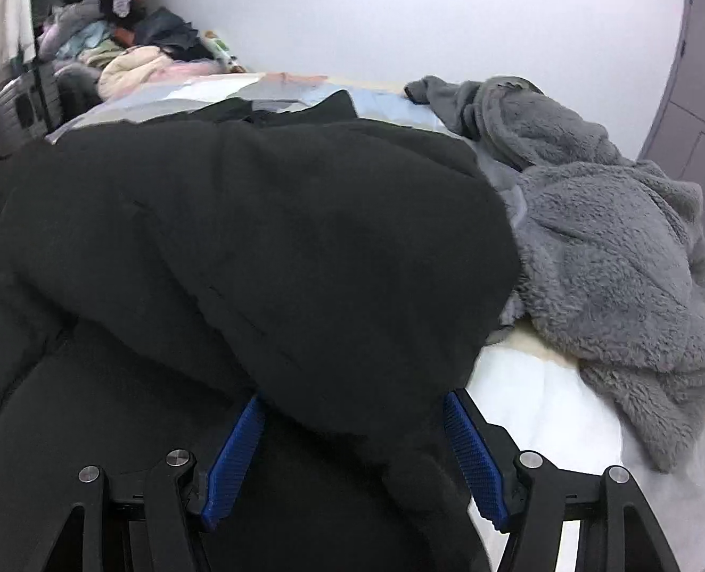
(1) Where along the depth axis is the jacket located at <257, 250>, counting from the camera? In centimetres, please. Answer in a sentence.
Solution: The jacket located at <257, 250> appears at a camera distance of 10.2 cm.
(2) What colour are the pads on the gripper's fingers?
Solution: Blue
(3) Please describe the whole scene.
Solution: A big black padded item, possibly a jacket, fills much of the view, with a fuzzy grey fabric item to its right on a pale surface. A pile of mixed clothes or fabrics sits at the back left, against a plain light wall. Two gripper fingers with blue pads reach in from the bottom.
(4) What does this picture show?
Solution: A robot gripper's two fingers are in front of a large black padded item on a bed-like surface, with a fluffy grey item beside it.
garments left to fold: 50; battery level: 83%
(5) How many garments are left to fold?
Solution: 50 garments
